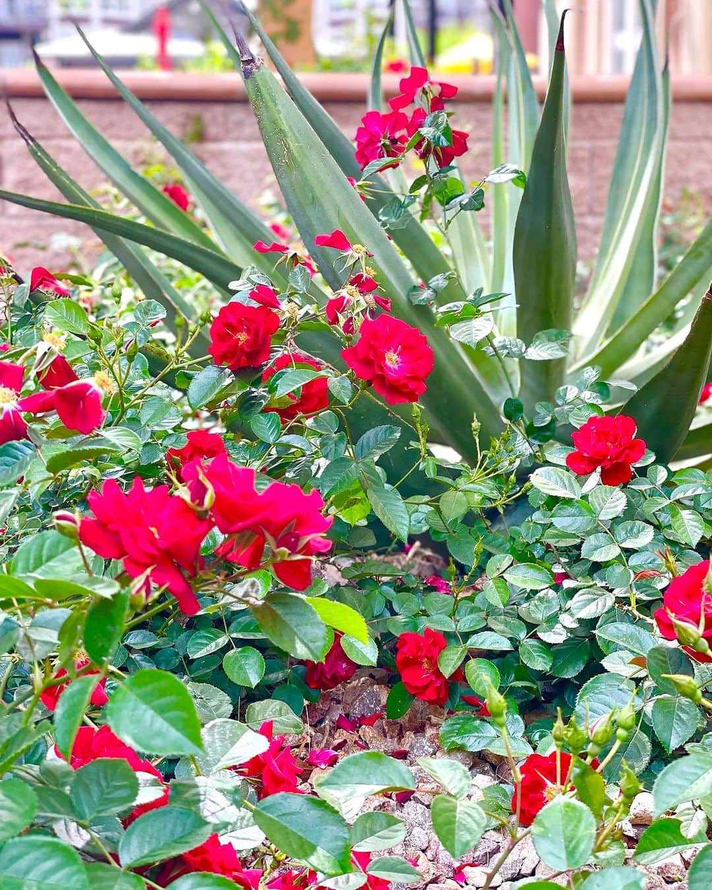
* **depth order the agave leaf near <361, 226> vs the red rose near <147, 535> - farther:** agave leaf
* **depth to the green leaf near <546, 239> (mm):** 1261
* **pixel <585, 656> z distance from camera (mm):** 1091
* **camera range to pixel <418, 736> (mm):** 1111
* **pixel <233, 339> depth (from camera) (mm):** 1118
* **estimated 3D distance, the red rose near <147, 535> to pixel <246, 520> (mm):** 60
